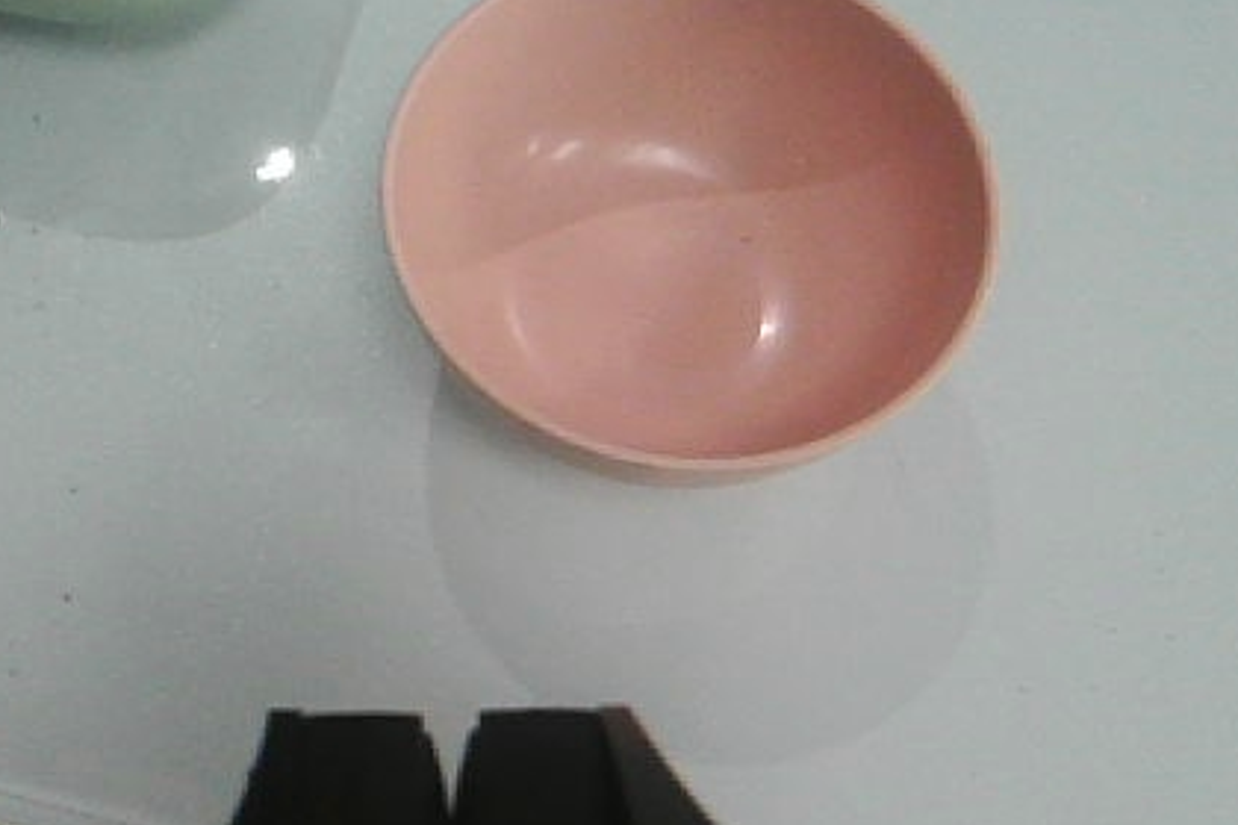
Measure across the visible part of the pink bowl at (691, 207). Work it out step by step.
True size ≈ 13.2 cm
Edges: (384, 209), (991, 209)
Size in the image = 991 − 384 = 607 px
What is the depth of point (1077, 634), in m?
0.340
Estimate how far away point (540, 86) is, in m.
0.359
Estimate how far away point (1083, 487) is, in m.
0.354
